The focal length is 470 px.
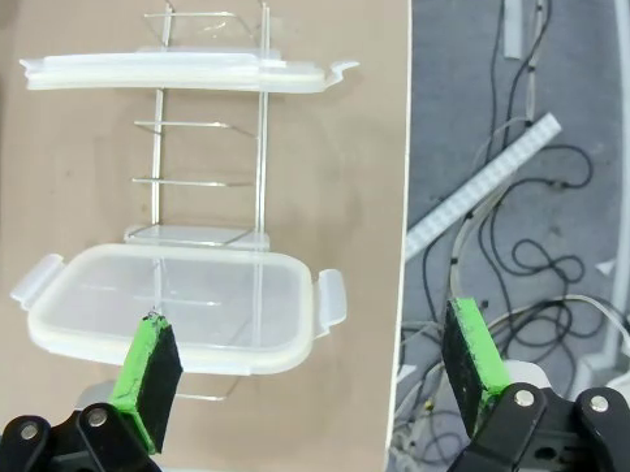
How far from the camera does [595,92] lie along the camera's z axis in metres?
1.229

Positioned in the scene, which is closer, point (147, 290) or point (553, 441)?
point (553, 441)

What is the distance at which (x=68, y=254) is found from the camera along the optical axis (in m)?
0.400

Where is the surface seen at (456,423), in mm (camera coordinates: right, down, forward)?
(449, 605, 1396)

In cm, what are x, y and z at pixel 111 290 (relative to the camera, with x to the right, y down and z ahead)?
(-14.2, 3.9, 30.9)

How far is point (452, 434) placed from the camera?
1399 mm

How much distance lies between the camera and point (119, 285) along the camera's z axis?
12.46 inches

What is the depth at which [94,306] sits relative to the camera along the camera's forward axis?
0.945 feet

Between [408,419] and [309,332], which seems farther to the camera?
[408,419]

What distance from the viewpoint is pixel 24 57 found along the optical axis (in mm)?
373

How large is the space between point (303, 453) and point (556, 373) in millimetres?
1245

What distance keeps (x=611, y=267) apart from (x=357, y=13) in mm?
1329

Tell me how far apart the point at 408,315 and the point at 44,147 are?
113.0 centimetres

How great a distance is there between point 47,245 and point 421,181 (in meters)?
1.053

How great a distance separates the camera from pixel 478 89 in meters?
1.242

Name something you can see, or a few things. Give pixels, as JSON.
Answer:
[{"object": "translucent lid", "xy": [172, 316]}, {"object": "wire rack", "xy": [206, 161]}]

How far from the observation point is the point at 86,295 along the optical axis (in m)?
0.300
